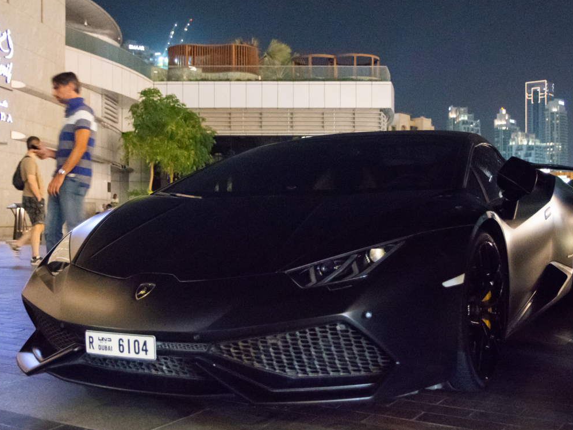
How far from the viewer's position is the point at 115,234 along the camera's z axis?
3074 millimetres

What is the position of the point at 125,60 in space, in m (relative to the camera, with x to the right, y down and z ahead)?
(-9.16, -8.79, 37.87)

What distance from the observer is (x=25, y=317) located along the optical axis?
514 cm

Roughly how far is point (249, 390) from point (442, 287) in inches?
31.9

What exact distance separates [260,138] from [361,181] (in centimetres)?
4102

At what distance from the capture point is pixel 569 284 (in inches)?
183

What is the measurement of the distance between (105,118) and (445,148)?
119 feet

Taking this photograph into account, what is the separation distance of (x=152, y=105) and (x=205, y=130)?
14.6 feet

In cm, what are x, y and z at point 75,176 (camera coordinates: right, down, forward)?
(-172, -31, 544)

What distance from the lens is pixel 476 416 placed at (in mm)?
2576

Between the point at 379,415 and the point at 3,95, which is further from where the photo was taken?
the point at 3,95

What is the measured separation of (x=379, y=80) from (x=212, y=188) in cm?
3825

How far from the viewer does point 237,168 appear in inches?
151

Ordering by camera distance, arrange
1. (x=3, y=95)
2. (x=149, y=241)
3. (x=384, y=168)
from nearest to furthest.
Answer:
1. (x=149, y=241)
2. (x=384, y=168)
3. (x=3, y=95)

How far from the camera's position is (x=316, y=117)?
140ft

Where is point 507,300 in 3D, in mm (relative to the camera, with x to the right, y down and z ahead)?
(1063, 414, 3155)

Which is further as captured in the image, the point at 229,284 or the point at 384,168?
the point at 384,168

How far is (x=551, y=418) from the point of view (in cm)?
253

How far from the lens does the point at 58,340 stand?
2717 mm

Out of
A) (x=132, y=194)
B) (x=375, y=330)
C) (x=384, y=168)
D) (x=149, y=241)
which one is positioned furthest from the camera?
(x=132, y=194)

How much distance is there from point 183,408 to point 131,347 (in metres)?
0.52

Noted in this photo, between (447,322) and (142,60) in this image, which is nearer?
(447,322)

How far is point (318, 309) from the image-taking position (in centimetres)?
226
